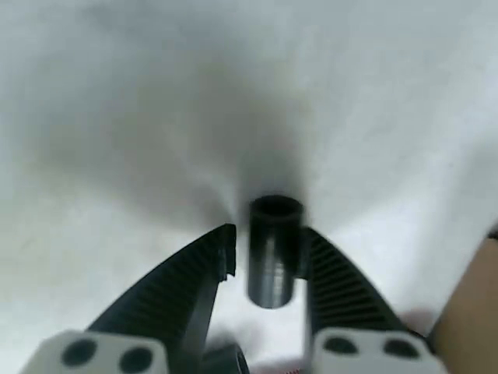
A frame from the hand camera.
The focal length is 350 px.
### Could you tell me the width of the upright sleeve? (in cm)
The upright sleeve: about 1.7 cm.

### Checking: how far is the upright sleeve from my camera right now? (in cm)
Around 11.4 cm.

